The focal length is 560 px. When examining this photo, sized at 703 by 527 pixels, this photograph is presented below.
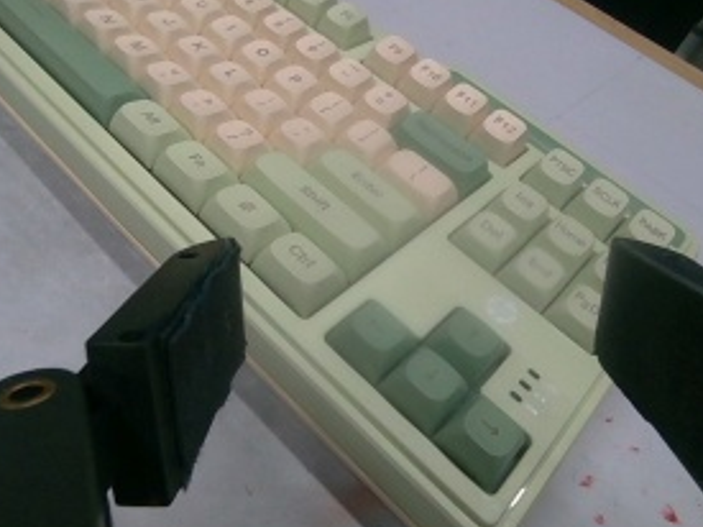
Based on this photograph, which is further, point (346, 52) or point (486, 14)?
point (486, 14)

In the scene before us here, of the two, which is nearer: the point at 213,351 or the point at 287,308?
the point at 213,351

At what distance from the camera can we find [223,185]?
171 millimetres

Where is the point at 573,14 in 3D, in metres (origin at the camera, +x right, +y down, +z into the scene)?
(0.168, -0.188, 0.409)

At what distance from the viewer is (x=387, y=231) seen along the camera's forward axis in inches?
6.76

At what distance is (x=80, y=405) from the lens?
0.219ft

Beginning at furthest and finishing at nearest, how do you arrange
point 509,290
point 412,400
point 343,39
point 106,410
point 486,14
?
point 486,14 > point 343,39 > point 509,290 > point 412,400 > point 106,410

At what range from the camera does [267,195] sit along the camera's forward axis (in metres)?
0.174

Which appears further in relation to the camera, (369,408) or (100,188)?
(100,188)

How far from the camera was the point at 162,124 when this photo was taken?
17.9 cm

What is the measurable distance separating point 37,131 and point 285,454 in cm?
13.7

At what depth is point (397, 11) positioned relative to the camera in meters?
0.337

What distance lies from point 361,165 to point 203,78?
6.8 cm

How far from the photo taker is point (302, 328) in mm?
151

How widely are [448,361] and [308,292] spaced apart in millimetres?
42

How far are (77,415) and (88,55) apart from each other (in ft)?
0.548

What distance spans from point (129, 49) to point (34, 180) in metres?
0.055

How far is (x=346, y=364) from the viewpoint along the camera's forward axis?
0.481 feet

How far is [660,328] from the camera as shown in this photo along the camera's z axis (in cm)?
7.9

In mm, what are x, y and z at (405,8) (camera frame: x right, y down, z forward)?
(34, -159, 343)

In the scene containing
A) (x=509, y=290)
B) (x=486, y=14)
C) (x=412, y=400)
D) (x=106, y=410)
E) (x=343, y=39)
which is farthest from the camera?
(x=486, y=14)

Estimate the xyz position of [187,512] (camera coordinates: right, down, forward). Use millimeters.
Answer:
(-39, 60, 135)

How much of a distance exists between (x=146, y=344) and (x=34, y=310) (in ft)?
0.364
